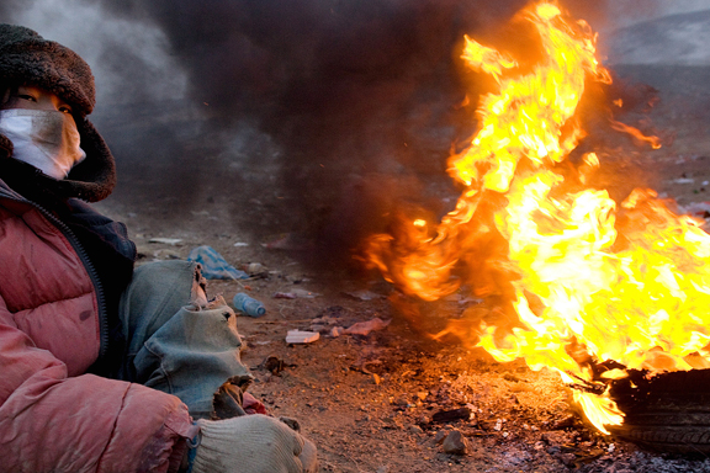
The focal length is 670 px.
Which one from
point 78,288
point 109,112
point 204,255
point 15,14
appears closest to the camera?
point 78,288

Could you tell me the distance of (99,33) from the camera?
13.5 m

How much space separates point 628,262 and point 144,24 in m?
10.6

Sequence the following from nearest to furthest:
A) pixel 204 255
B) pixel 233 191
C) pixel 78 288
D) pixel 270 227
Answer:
pixel 78 288
pixel 204 255
pixel 270 227
pixel 233 191

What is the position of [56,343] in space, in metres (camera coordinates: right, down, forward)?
(-0.87, 0.31, 1.97)

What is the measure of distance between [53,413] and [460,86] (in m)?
6.70

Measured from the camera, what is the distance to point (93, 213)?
2.43 metres

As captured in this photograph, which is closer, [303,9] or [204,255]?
[204,255]

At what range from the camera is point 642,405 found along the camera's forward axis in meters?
2.81

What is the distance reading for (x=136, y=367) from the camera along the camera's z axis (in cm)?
225

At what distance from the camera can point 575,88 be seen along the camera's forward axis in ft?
14.7

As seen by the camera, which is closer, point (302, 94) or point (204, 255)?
point (204, 255)

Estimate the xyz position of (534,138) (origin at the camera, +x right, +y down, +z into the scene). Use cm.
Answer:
(116, -63, 439)

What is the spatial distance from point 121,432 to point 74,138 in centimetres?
119

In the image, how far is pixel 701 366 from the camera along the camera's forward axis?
9.45 feet

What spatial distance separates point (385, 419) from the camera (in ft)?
11.5

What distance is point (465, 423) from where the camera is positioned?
3.40m

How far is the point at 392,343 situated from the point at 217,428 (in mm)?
2899

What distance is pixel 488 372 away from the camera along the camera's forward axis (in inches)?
158

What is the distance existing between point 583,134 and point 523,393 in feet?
6.58

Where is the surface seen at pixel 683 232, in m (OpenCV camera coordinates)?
(1.87, -0.02, 3.81)

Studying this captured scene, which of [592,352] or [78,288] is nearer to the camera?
[78,288]

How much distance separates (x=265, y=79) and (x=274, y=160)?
3.77ft
